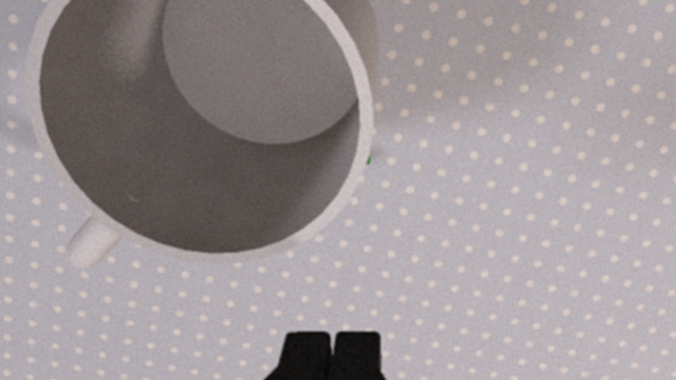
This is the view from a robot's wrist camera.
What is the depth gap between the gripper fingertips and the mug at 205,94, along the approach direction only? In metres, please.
It's 0.094 metres.

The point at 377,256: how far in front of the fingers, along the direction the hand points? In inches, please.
About 3.9 inches, forward only.

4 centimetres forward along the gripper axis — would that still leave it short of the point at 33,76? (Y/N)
N

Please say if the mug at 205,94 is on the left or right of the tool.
Left, as far as I can tell.

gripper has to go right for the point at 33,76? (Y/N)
N

